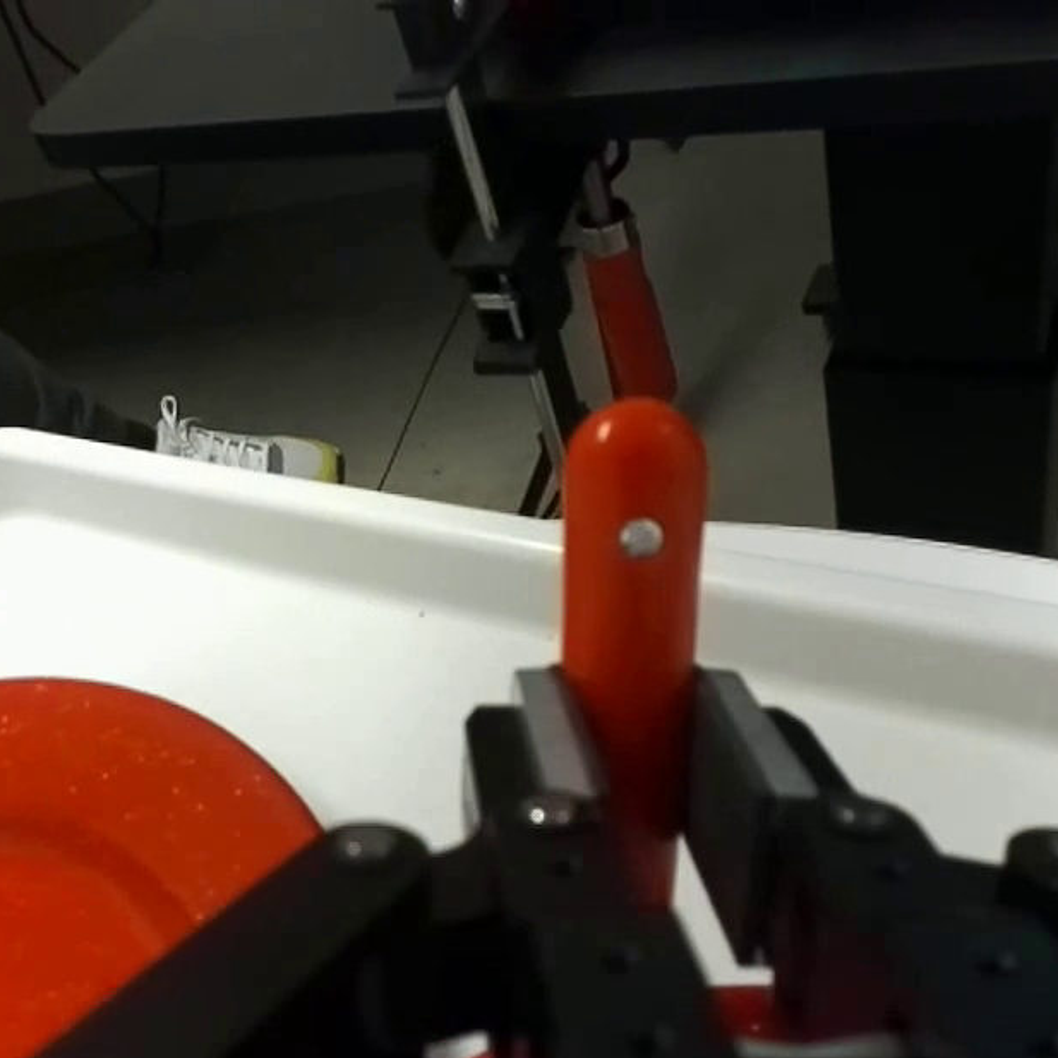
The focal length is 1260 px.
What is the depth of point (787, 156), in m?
1.739
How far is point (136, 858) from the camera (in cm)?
29.4
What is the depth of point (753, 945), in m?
0.136
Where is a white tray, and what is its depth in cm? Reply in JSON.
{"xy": [326, 611], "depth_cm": 34.8}
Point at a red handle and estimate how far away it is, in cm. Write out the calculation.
Location: (638, 448)
Endpoints: (563, 649), (693, 652)
Size in the image = √((693 − 563)² + (652 − 649)²) = 130 px
Physical size ≈ 1.6 cm
Depth = focal length × physical size / size in the image = 1260 × 1.6 / 130 = 15.5 cm
